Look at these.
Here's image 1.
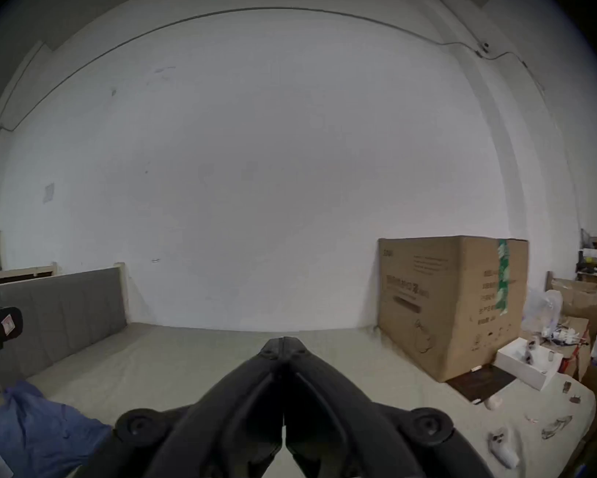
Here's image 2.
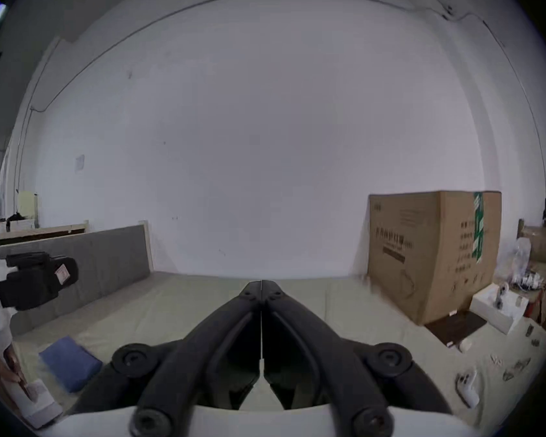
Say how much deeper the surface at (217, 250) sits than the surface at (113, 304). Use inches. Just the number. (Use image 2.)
20.1
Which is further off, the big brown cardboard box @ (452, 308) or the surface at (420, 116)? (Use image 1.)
surface at (420, 116)
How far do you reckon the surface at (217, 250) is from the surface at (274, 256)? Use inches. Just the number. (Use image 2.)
14.2
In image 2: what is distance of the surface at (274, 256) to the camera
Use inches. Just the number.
43.2
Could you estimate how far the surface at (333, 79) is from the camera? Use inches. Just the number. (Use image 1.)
43.9
